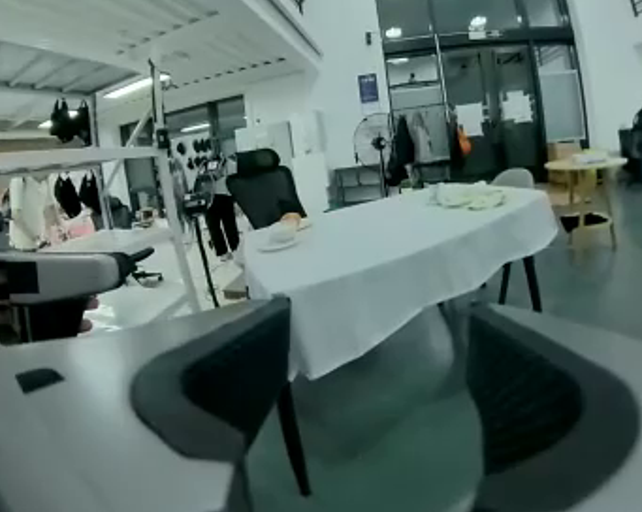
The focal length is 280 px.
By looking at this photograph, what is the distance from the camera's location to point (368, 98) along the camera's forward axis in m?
3.75

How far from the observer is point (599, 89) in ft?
8.50

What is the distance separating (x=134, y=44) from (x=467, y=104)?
186.02 inches

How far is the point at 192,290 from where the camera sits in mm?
1610

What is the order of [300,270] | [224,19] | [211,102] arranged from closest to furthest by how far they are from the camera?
[300,270]
[224,19]
[211,102]

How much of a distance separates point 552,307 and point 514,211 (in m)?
0.88

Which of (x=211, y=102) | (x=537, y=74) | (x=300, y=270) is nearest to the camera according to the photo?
(x=300, y=270)

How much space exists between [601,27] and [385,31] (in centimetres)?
376.6

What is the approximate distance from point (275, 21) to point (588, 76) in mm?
4777

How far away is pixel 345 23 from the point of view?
133.20 inches

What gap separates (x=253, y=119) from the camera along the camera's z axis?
4.33 metres

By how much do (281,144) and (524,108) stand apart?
393.8 centimetres

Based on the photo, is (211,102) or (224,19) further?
(211,102)

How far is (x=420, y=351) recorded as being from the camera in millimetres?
1359

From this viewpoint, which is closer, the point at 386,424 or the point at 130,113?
the point at 386,424

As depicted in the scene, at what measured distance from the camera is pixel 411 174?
13.147 feet

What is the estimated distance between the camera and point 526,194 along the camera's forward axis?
945mm

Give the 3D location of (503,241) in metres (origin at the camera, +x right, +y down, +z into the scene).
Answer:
(0.594, -0.018, 0.829)

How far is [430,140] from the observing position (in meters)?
3.89

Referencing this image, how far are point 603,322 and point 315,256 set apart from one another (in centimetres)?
144.8

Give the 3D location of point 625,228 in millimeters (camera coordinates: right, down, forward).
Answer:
(2608, -24, 1665)

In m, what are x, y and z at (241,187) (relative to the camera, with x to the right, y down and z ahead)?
(-0.489, -0.399, 1.702)

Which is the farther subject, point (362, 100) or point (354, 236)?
point (362, 100)
